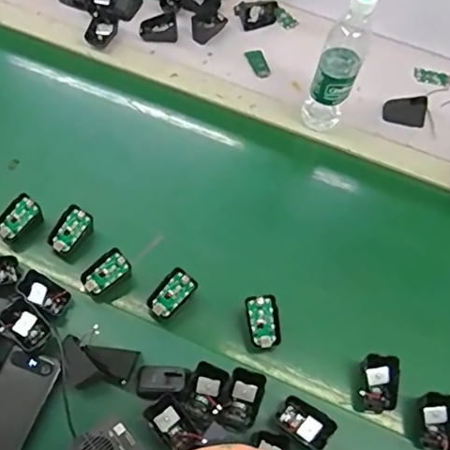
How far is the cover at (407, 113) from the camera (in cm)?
87.6
